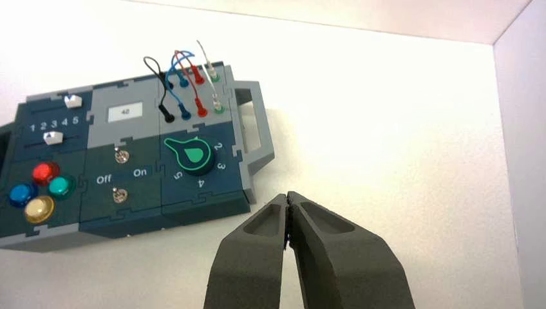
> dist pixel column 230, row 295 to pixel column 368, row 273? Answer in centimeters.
3.6
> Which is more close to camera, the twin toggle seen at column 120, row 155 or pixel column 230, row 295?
pixel column 230, row 295
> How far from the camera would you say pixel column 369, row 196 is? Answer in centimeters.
40.0
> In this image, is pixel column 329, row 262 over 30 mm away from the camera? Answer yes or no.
yes
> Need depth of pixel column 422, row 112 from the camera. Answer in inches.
17.8
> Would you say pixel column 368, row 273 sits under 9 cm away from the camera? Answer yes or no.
yes
